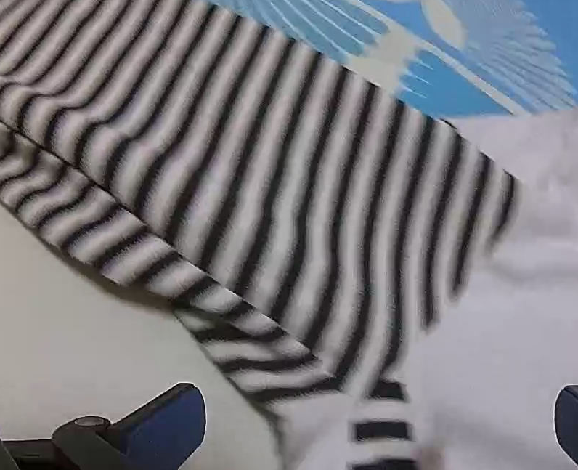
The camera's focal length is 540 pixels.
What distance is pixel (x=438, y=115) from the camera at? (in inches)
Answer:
12.0in.
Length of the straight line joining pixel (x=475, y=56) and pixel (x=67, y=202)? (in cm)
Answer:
27.6cm.
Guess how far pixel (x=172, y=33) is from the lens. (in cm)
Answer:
27.7cm.
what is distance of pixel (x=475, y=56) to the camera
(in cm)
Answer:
34.4cm.
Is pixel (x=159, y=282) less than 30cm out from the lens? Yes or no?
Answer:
Yes.
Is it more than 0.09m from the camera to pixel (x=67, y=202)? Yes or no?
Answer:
Yes.
